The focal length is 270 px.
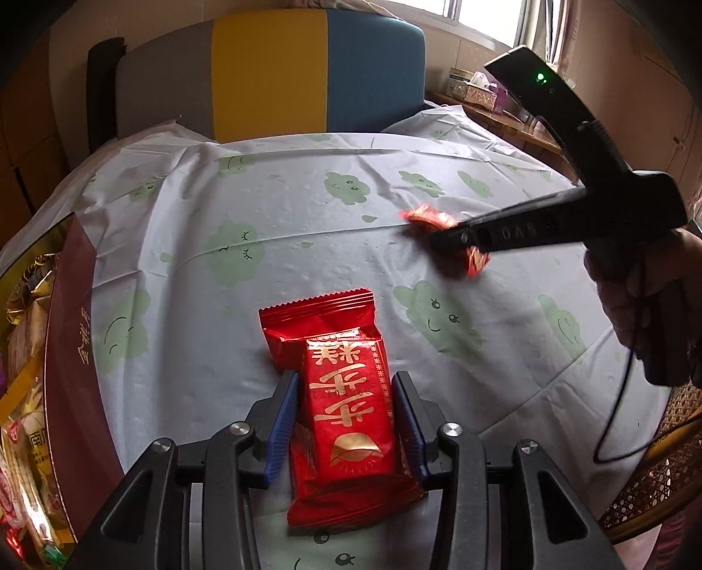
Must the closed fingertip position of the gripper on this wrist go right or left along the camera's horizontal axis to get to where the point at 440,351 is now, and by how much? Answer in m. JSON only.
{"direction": "right", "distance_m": 0.054}

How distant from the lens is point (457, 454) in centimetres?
6.4

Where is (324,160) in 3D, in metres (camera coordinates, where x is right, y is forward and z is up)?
(-0.024, 0.284, 0.171)

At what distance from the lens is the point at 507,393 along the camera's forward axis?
0.13 meters

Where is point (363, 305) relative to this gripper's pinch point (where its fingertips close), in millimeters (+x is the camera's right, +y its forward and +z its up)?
(9, 5, 35)

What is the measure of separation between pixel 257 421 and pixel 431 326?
113 millimetres

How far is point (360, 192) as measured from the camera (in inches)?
9.66

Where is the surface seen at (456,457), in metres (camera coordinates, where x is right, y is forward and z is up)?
(0.031, 0.063, -0.042)

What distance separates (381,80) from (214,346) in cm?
97.4

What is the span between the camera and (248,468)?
62mm

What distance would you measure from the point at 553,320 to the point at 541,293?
2.9 centimetres

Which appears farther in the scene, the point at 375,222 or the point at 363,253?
the point at 375,222

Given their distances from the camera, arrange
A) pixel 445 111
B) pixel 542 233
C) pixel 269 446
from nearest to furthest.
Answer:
pixel 269 446 < pixel 542 233 < pixel 445 111

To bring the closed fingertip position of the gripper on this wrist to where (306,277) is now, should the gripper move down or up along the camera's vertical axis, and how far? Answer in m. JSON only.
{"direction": "up", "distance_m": 0.053}

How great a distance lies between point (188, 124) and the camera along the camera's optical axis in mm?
604

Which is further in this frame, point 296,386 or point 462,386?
point 462,386

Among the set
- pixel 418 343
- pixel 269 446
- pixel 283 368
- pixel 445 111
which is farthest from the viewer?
pixel 445 111

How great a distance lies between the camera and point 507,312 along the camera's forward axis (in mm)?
170

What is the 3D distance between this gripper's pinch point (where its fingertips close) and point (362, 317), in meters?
0.03

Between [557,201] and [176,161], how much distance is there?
1.331 feet

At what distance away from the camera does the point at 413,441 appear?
2.99 inches

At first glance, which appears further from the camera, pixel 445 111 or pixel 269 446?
pixel 445 111

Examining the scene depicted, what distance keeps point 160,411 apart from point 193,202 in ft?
0.66

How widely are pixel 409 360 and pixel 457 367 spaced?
0.096 ft

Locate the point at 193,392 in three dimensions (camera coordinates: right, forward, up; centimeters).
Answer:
(-7.6, 11.5, -4.3)

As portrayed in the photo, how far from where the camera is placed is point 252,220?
200mm

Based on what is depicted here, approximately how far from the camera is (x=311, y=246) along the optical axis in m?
0.19
